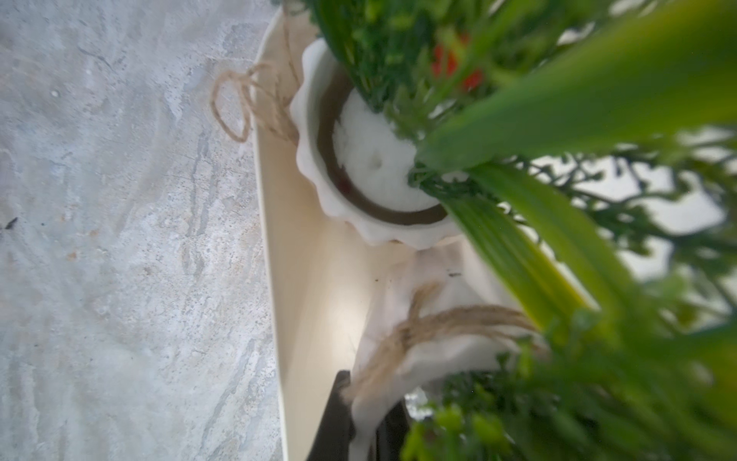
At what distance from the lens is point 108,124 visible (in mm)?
191

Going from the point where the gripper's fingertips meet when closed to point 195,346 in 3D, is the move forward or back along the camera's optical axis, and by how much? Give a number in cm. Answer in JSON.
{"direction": "forward", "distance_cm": 9.8}

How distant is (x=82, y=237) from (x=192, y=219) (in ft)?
0.301

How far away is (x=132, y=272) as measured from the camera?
19.5cm

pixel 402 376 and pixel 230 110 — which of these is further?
pixel 230 110

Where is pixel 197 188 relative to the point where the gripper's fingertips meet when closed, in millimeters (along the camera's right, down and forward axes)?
(-121, -82, 91)

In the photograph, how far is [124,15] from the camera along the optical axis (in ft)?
0.607

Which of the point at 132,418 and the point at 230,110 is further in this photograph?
the point at 132,418

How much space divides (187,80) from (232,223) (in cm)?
10.0

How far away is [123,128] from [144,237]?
0.252 feet

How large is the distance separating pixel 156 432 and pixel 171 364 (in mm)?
54

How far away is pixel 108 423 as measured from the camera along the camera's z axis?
204mm

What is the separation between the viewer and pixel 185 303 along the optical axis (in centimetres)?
19.2

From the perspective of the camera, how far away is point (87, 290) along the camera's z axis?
0.199 metres

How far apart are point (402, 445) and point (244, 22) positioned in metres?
0.236

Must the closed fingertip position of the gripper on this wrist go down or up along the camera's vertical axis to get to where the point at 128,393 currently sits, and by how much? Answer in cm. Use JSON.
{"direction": "down", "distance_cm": 6.6}

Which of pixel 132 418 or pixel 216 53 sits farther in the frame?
pixel 132 418

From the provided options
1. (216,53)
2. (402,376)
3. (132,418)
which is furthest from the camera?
(132,418)

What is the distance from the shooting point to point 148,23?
184 millimetres

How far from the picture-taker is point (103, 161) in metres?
0.193

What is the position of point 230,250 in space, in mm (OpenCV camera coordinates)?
(-96, 11, 186)

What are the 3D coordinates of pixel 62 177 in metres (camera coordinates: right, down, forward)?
(-0.230, -0.041, 0.196)

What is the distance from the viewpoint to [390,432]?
2.60 inches

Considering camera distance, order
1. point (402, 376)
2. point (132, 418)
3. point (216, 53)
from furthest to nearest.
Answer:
point (132, 418) > point (216, 53) > point (402, 376)

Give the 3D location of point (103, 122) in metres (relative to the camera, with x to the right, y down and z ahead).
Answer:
(-0.193, -0.078, 0.191)

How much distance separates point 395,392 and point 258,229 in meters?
0.147

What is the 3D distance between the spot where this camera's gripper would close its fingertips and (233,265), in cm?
13.5
